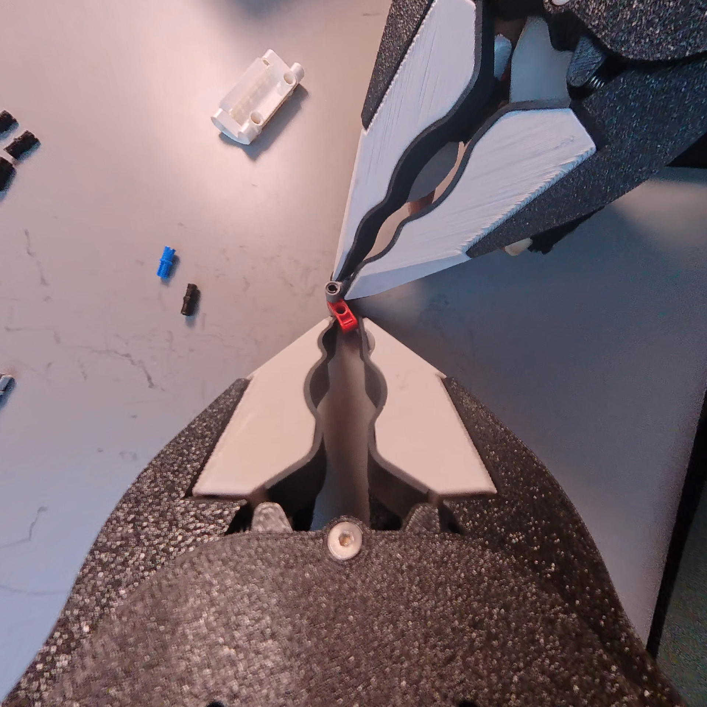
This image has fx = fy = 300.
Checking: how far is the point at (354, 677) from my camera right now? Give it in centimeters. 3.8 centimeters
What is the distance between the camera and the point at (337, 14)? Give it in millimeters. 190 millimeters
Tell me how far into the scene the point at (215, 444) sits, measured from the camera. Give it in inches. 2.9 inches
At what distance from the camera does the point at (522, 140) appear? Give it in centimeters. 8.4 centimeters
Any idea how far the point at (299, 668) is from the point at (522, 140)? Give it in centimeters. 12.4 centimeters
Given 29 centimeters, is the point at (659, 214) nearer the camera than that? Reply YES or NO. YES
